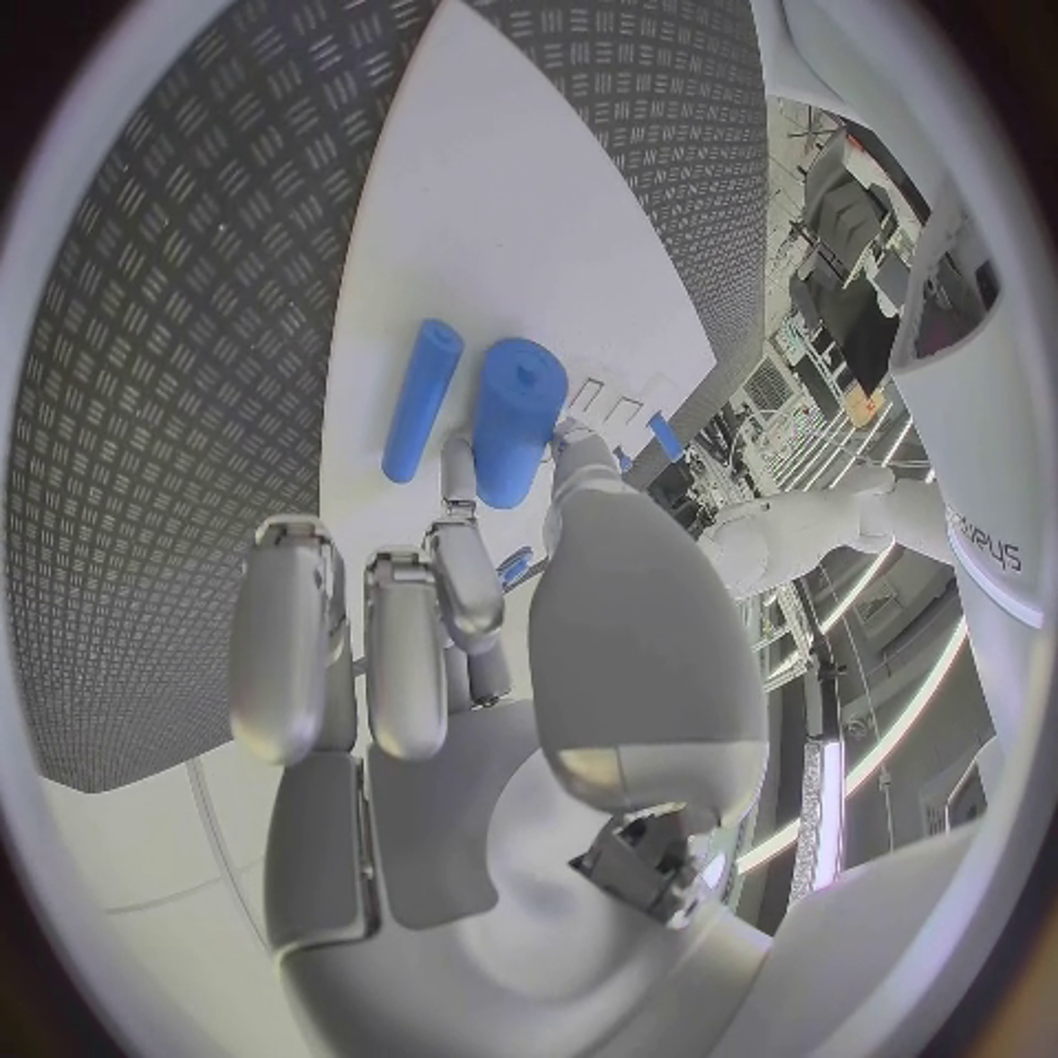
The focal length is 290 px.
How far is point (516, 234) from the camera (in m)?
0.075
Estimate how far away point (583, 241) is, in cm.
8.8
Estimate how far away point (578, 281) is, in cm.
10.2
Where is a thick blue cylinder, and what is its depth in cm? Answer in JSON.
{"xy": [435, 358], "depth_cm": 7.8}
